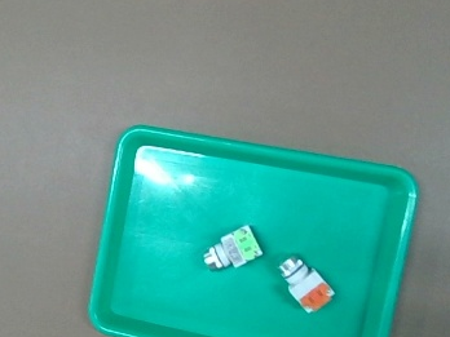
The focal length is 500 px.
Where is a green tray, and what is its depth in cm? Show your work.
Pixel: (185, 189)
Edge pixels: (104, 225), (398, 284)
Apparent size = sqrt((398 - 104)^2 + (284 - 225)^2) = 300 px
Real size: about 33.5 cm
Depth = focal length * real size / apparent size = 500 * 33.5 / 300 = 55.8 cm
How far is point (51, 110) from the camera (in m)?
0.628
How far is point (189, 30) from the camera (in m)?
0.595
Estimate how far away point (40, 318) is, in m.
0.638
